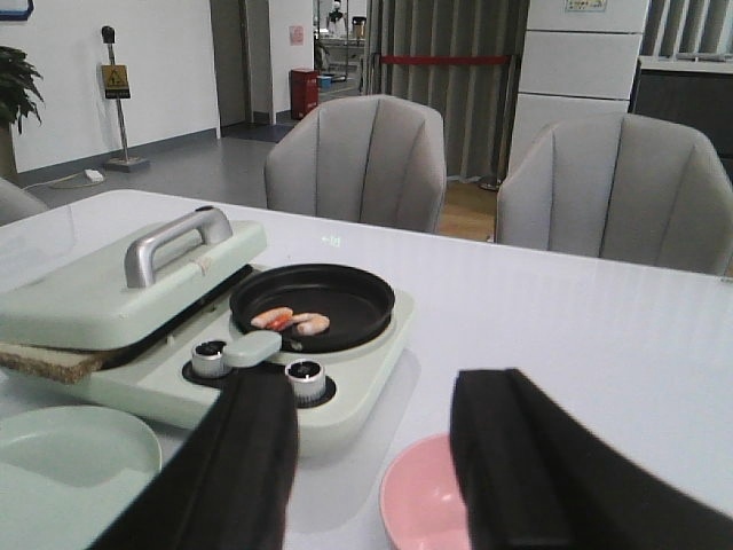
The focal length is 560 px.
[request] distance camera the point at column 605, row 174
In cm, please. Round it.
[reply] Roughly 128 centimeters.
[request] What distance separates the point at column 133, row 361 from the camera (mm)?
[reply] 485 millimeters or so.
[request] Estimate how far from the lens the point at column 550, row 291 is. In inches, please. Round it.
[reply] Close to 31 inches.
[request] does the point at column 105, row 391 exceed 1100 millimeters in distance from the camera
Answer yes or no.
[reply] No
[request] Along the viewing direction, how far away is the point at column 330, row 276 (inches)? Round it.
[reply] About 25 inches from the camera.
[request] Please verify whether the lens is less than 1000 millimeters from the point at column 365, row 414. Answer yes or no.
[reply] Yes
